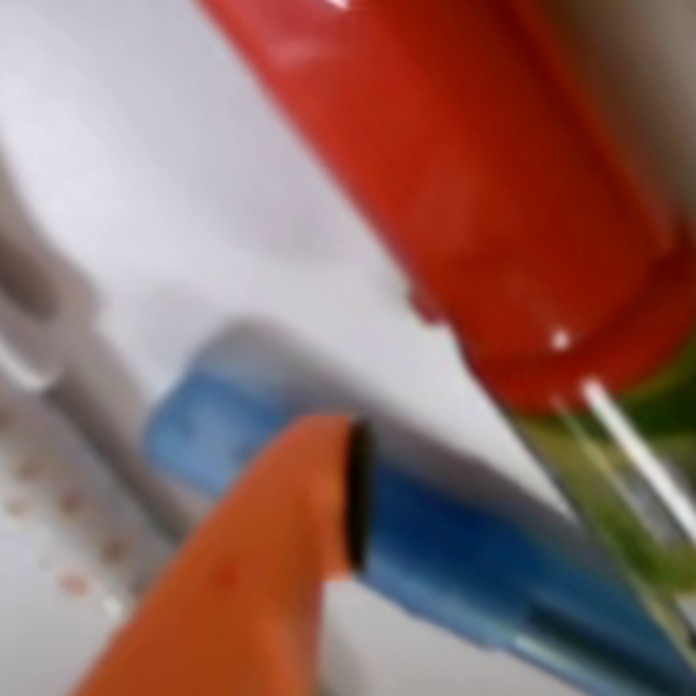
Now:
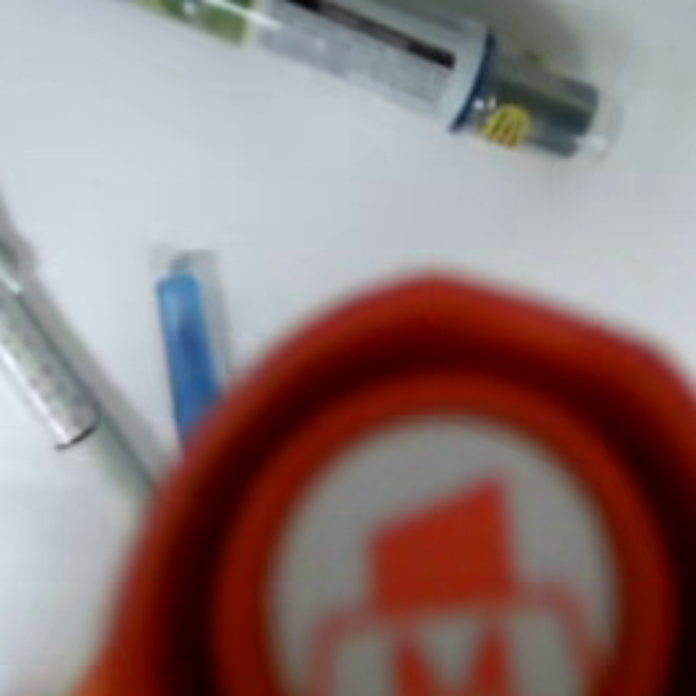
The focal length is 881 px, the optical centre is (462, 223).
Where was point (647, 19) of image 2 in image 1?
out of view
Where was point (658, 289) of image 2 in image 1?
out of view
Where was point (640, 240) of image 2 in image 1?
out of view
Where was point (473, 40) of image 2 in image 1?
out of view
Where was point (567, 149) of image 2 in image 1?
out of view
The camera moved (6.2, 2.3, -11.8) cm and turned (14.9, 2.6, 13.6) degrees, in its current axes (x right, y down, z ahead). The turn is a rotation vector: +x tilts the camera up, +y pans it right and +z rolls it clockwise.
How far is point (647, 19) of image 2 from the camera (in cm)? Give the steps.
Match in image 1: out of view, so can't triangulate
Depth by eye ≈ 19.3 cm
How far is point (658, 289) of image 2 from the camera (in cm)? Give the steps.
Match in image 1: out of view, so can't triangulate
Depth by eye ≈ 21.5 cm
